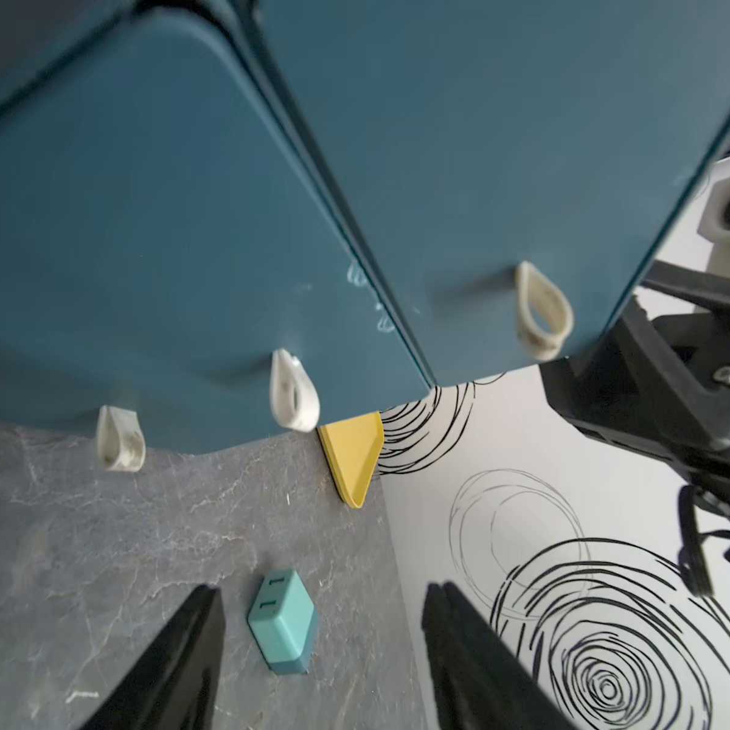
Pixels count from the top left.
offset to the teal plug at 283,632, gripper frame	1.0 inches left, 6.5 inches down and 3.8 inches forward
